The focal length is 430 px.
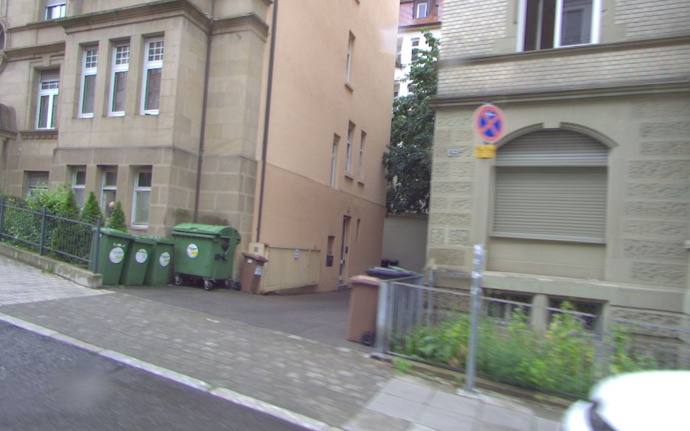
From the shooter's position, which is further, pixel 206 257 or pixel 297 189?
pixel 297 189

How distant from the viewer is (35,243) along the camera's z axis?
9235 millimetres

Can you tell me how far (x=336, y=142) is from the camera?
54.0 feet

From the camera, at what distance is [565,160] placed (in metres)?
8.25

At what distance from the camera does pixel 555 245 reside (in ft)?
26.6

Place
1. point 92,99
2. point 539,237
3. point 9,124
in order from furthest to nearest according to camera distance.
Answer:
point 9,124 → point 92,99 → point 539,237

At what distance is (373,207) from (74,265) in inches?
531

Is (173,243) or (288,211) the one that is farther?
(288,211)

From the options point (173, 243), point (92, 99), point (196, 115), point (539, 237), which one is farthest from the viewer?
point (92, 99)

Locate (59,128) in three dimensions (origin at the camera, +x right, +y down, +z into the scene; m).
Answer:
(-7.70, -2.26, 11.71)

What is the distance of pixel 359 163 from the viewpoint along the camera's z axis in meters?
18.4

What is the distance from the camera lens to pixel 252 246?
11079 mm

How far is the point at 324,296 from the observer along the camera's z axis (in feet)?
46.8

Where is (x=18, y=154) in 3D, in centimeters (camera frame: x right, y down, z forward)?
(-1045, -188, 1383)

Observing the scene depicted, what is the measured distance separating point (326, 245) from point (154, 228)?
6530 mm

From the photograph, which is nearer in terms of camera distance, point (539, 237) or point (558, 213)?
point (539, 237)

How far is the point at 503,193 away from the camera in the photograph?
29.0ft

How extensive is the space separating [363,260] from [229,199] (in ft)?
31.3

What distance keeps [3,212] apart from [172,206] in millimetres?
3812

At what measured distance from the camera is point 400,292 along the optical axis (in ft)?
21.2

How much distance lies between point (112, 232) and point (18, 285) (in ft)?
5.57

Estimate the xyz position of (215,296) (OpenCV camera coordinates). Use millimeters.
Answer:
(-2685, 1618, 8874)

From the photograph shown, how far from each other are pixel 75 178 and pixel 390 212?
716 inches
